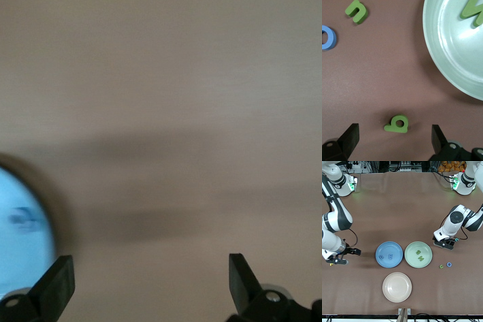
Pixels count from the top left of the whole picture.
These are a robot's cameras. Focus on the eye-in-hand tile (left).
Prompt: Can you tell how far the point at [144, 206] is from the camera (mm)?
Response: ~287 mm.

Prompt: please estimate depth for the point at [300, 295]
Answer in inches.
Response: ~11.0 in.

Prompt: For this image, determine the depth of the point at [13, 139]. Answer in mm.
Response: ~296 mm.

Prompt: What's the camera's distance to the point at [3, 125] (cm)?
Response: ~29.5 cm.

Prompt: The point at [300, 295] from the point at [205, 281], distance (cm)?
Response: ~10.3 cm.

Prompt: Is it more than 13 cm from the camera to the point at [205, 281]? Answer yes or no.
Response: Yes.

